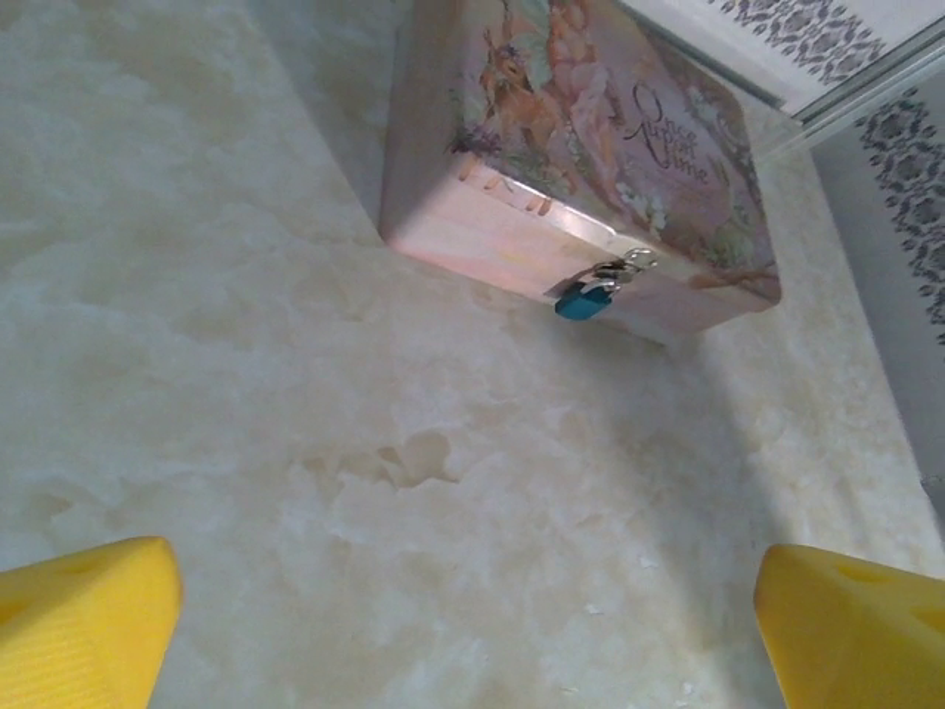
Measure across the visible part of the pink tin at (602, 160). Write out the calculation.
Physical size ≈ 25.0 cm
Edge pixels: (395, 90), (763, 214)
Apparent size = √((763 - 395)² + (214 - 90)²) = 388 px
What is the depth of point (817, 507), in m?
0.468
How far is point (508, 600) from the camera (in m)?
0.287
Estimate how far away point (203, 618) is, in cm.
21.4
